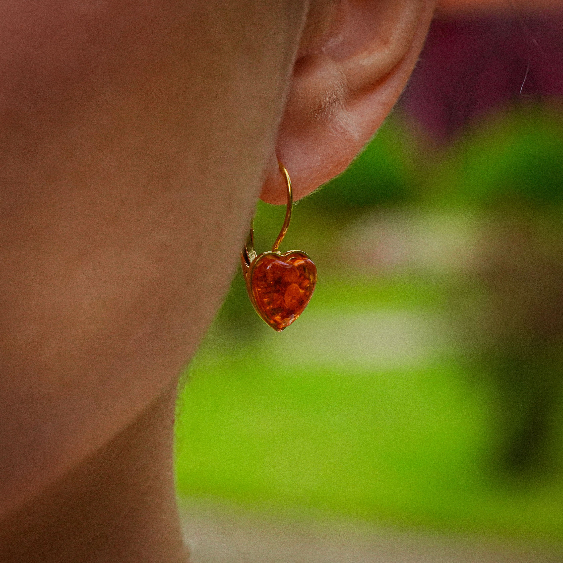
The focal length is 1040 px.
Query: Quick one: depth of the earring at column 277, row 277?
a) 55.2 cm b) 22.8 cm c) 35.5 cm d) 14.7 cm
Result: d
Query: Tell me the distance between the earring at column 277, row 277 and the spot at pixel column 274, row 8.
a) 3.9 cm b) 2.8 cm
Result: a
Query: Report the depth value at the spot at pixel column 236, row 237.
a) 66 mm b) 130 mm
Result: b
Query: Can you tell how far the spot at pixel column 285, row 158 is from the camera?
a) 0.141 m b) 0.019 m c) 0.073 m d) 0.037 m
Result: a
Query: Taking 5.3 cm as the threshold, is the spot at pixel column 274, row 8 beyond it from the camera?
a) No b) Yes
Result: b
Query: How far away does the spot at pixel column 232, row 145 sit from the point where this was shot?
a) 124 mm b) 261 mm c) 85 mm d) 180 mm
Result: a
